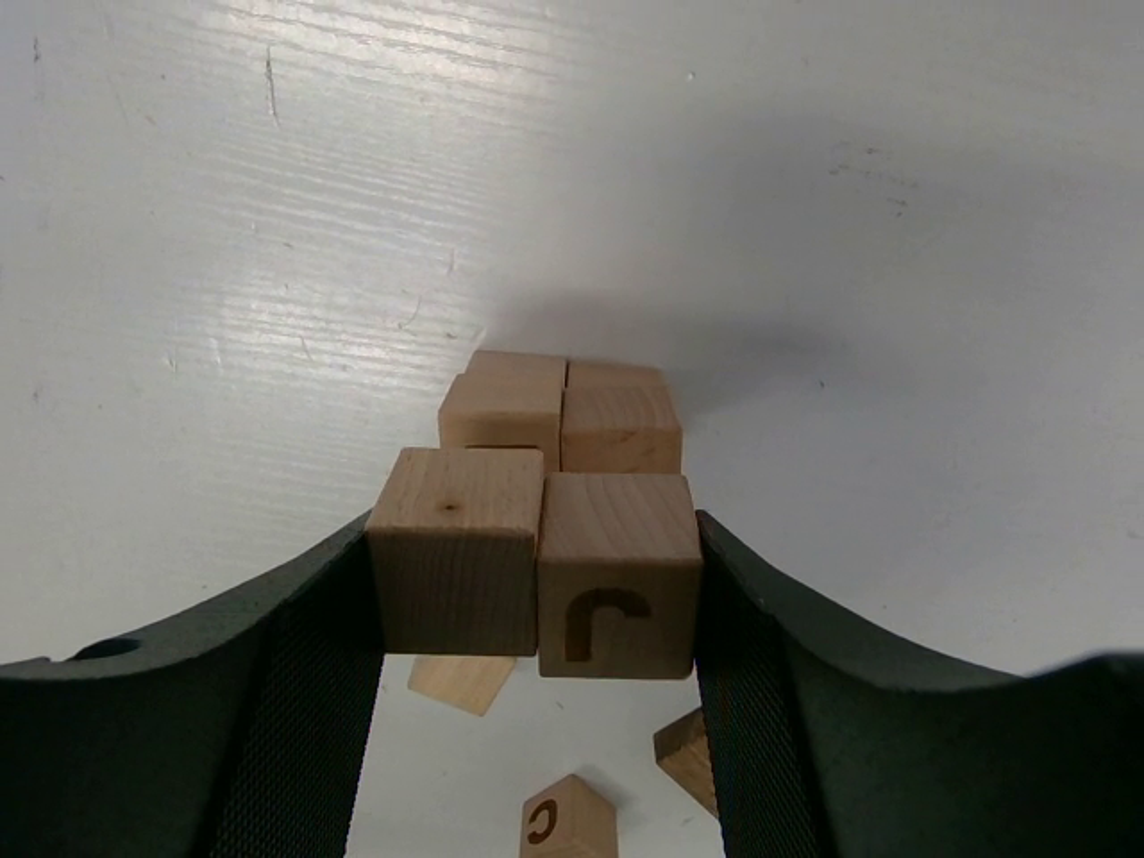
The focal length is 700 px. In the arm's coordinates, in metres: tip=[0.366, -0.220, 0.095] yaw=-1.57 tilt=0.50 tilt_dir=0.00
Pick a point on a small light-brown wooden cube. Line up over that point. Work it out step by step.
Small light-brown wooden cube: pixel (617, 562)
Spot straight below the gripper: (541, 516)
Offset right in the image ≈ 0.014 m
Offset up in the image ≈ 0.007 m (measured parallel to the ground, though from here the point appears below the landing spot)
Image right, in the arm's axes = (cos(yaw), sin(yaw)) = (cos(-1.57), sin(-1.57)) = (0.001, -1.000)
Image up, in the arm's axes = (-sin(yaw), cos(yaw)) = (1.000, 0.001)
Move = offset right × image right + offset up × image up = 0.014 × (0.001, -1.000) + 0.007 × (1.000, 0.001) = (0.007, -0.014) m
Goal = tip + move = (0.366, -0.220) + (0.007, -0.014) = (0.373, -0.234) m
Length of the move = √(0.007² + (-0.014)²) = 0.016 m
Lined up already (within 0.02 m)? 0.016 < 0.02, so yes
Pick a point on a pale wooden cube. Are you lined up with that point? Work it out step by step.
Pale wooden cube: pixel (487, 410)
Spot straight below the gripper: (541, 516)
Offset right in the image ≈ -0.015 m
Offset up in the image ≈ 0.014 m
Image right, in the arm's axes = (cos(yaw), sin(yaw)) = (cos(-1.57), sin(-1.57)) = (0.001, -1.000)
Image up, in the arm's axes = (-sin(yaw), cos(yaw)) = (1.000, 0.001)
Move = offset right × image right + offset up × image up = -0.015 × (0.001, -1.000) + 0.014 × (1.000, 0.001) = (0.014, 0.015) m
Goal = tip + move = (0.366, -0.220) + (0.014, 0.015) = (0.380, -0.205) m
Length of the move = √(0.014² + 0.015²) = 0.021 m
Lined up (within 0.02 m)? 0.021 ≥ 0.02, so no
